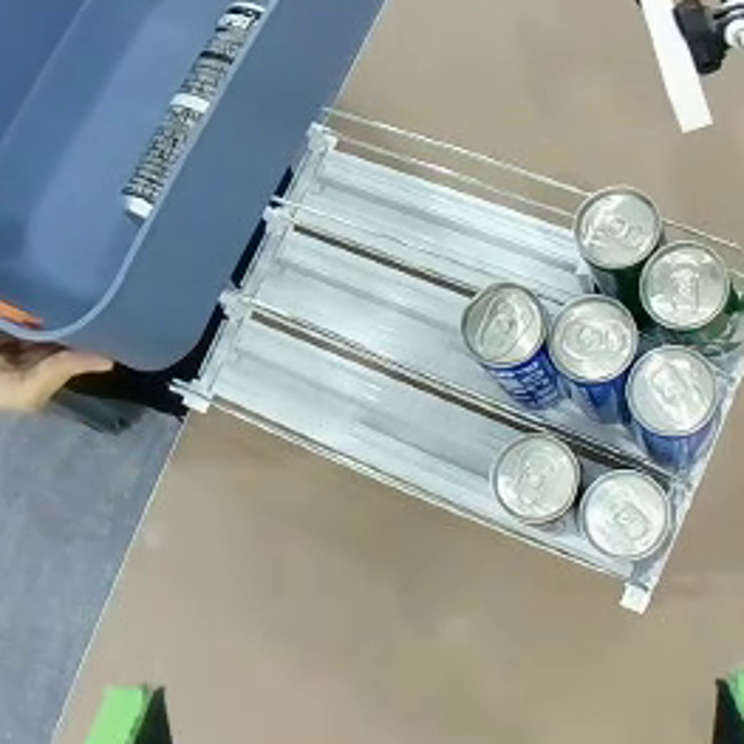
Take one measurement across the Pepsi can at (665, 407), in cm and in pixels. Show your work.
True size ≈ 4.7 cm
Opposite edges: (632, 407), (717, 407)
Apparent size = 717 - 632 = 85 px
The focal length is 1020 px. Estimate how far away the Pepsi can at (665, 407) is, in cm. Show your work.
Distance = focal length * true size / apparent size = 1020 * 4.7 / 85 = 56.4 cm
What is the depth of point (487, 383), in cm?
72.2
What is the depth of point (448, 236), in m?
0.75
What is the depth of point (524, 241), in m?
0.74
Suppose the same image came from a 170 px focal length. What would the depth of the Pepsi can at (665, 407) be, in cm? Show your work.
Distance = focal length * true size / apparent size = 170 * 4.7 / 85 = 9.4 cm
